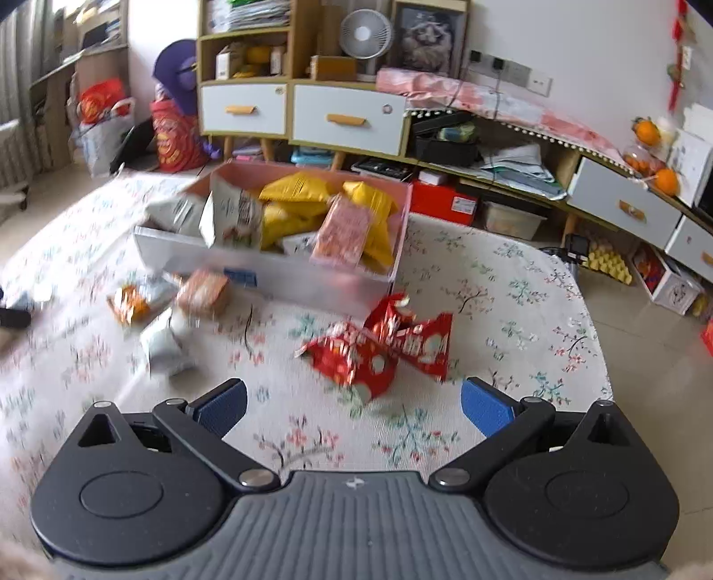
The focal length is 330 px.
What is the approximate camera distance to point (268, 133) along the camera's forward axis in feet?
3.368

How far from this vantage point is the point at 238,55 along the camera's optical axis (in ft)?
3.016

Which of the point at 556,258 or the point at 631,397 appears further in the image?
the point at 631,397

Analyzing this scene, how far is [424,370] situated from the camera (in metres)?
0.235

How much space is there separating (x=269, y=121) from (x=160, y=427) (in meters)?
1.154

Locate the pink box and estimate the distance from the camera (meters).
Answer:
[276,277], 0.260 meters

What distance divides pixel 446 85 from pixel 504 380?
0.933m

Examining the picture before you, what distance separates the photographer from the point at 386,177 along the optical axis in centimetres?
98.7

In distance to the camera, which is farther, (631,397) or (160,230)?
(631,397)

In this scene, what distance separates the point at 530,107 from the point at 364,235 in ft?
3.032

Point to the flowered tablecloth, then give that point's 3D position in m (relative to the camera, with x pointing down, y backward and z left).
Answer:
(513, 286), at (-0.019, -0.331, -0.173)

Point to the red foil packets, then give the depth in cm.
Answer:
(379, 348), 21.9 cm

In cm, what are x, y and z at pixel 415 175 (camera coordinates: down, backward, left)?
(-42.6, -103.7, -20.6)

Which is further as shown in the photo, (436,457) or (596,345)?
(596,345)

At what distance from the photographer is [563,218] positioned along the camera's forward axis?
0.986 metres

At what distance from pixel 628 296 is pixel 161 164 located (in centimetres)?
201.4

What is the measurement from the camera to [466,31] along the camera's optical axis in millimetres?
821

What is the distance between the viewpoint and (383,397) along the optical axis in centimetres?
22.1

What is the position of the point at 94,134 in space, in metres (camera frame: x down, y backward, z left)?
(-0.823, -1.078, 1.261)

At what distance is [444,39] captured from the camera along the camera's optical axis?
2.800 feet
